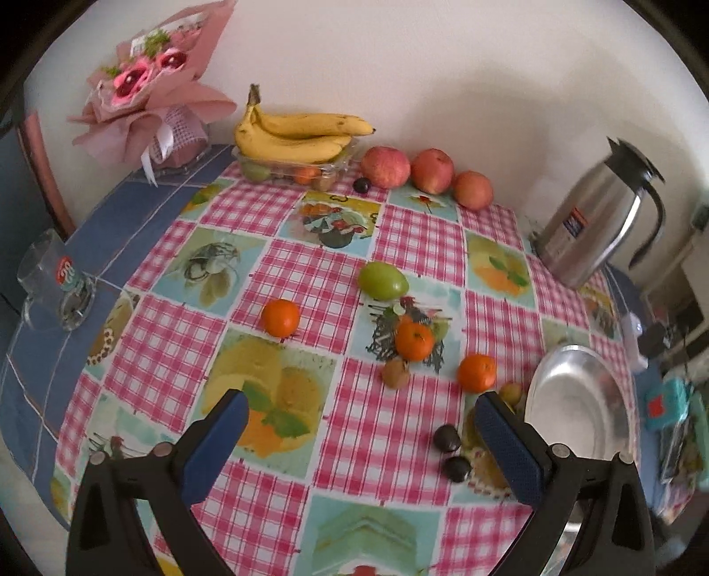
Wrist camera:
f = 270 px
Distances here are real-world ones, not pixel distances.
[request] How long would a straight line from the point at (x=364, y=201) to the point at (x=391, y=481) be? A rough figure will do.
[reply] They're about 36cm apart.
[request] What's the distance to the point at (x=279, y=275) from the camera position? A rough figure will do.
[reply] It's 29cm away.
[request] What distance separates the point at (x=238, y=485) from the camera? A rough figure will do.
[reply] Its depth is about 17cm.
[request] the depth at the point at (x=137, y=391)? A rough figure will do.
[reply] 19cm or so.
